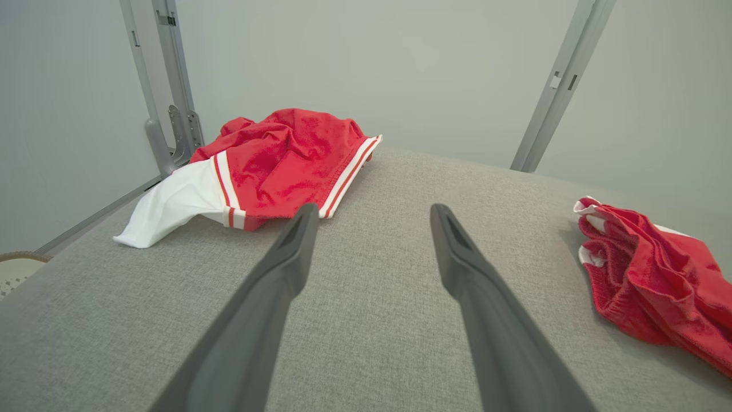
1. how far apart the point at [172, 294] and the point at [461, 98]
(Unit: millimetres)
685 millimetres
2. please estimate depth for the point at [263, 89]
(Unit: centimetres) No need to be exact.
72 centimetres
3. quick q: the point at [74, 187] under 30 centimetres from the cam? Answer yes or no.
no
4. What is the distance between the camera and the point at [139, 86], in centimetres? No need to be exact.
65 centimetres
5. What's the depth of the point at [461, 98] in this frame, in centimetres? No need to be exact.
68 centimetres
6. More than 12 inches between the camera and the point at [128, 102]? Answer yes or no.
yes
